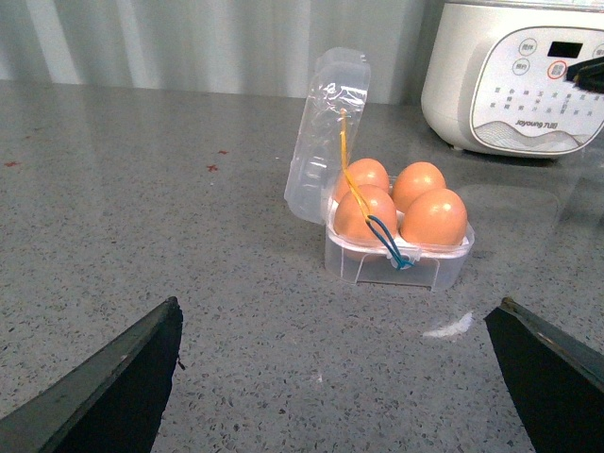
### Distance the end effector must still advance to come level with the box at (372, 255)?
About 120 millimeters.

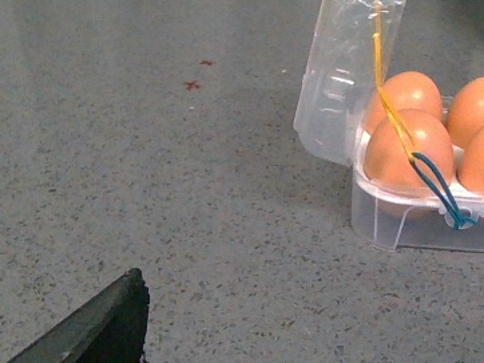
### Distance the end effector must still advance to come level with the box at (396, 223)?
About 124 millimeters.

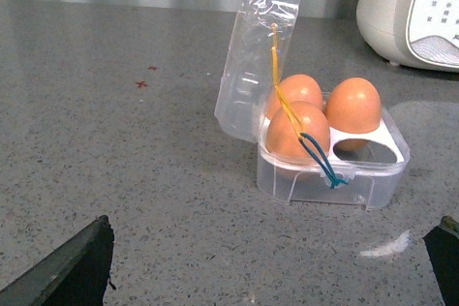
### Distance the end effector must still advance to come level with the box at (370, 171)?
About 118 millimeters.

